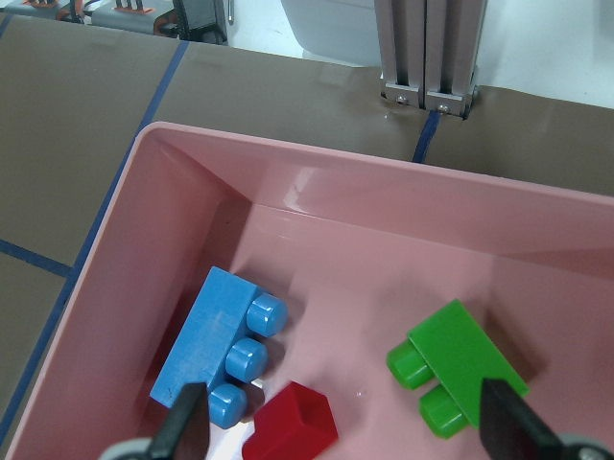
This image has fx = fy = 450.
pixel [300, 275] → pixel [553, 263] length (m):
0.170
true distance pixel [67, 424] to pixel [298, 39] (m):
0.402
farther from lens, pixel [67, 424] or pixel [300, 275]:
pixel [300, 275]
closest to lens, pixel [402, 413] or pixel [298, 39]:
pixel [402, 413]
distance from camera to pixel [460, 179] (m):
0.225
